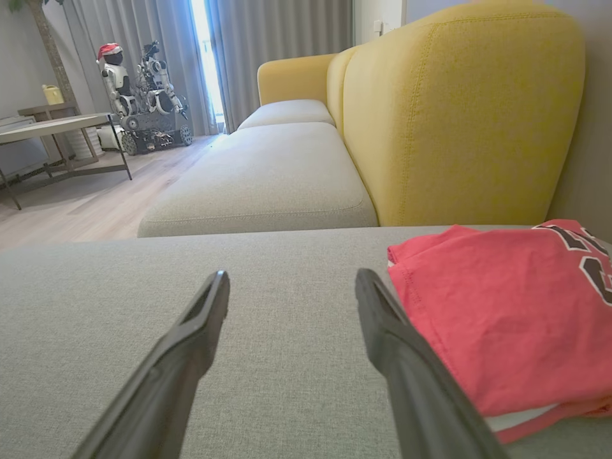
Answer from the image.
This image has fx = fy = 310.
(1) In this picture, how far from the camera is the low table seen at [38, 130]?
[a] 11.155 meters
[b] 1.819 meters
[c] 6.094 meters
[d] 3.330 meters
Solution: [b] 1.819 meters
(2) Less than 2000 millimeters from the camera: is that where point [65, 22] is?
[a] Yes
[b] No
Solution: [b] No
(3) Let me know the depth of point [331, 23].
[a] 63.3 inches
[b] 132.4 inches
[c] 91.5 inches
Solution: [b] 132.4 inches
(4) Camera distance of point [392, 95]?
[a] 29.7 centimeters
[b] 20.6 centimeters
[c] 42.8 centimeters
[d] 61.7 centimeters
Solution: [d] 61.7 centimeters
